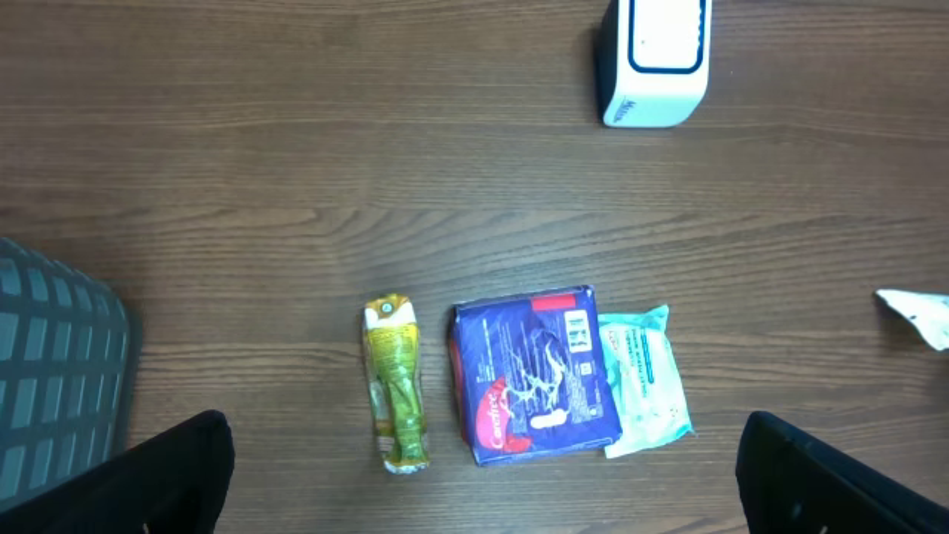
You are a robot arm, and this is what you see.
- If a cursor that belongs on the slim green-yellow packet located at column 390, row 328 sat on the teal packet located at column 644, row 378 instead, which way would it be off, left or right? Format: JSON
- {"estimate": "right"}
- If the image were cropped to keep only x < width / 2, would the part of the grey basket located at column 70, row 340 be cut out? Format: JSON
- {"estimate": "no"}
